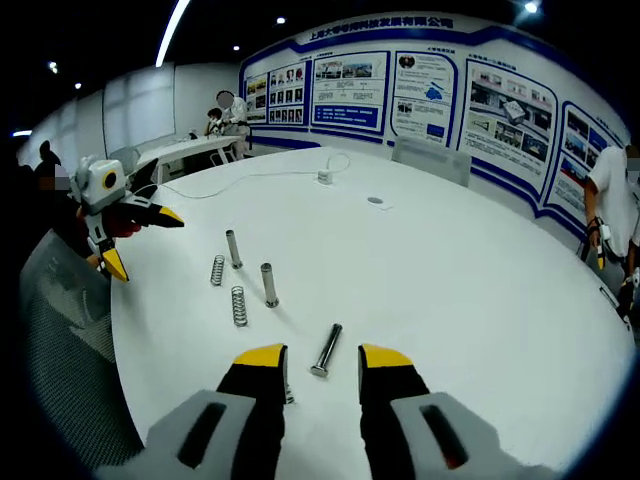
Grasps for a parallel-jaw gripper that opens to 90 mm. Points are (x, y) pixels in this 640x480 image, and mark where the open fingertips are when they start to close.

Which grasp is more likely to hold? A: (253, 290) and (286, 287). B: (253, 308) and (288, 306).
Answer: A

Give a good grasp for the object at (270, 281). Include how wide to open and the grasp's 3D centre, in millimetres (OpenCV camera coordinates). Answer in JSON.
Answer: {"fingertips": [[260, 292], [277, 281]], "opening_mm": 24, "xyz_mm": [-60, 45, 226]}

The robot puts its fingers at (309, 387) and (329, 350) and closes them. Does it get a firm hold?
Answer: No

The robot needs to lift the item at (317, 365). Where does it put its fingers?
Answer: [[314, 344], [343, 354]]

